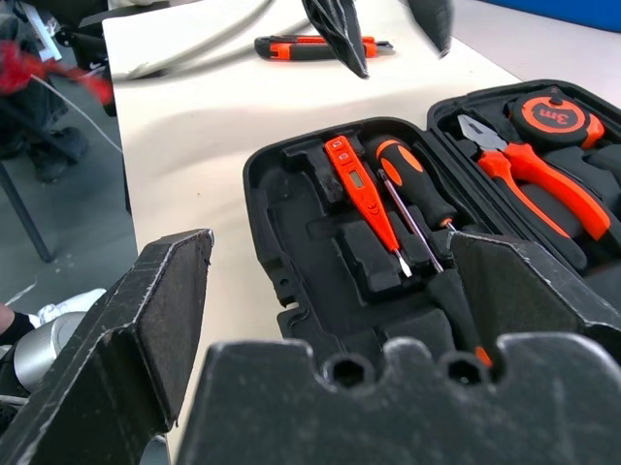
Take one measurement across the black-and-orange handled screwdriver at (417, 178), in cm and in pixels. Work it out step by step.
True span ≈ 2.3 cm
Endpoints: (401, 194), (426, 170)
Span in the image = √((426 - 401)² + (194 - 170)²) = 35 px
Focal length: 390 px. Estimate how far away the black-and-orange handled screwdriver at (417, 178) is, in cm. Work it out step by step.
Depth = focal length · true span / span in the image = 390 · 2.3 / 35 = 25.6 cm
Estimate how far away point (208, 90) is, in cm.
39.9
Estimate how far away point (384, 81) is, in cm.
38.7
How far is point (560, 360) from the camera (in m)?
0.050
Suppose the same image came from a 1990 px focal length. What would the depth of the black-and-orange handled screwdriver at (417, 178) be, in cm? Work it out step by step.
Depth = focal length · true span / span in the image = 1990 · 2.3 / 35 = 130.8 cm
